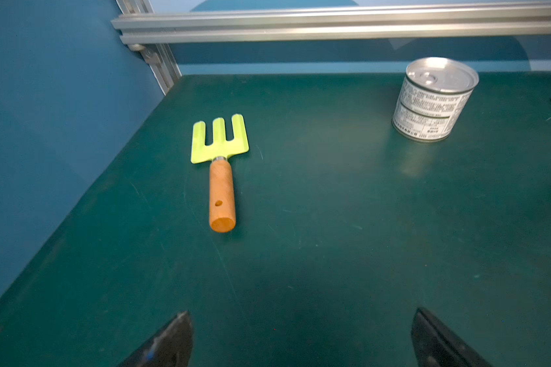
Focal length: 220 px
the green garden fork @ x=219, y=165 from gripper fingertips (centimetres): 17.7
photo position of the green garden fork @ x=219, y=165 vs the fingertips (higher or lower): higher
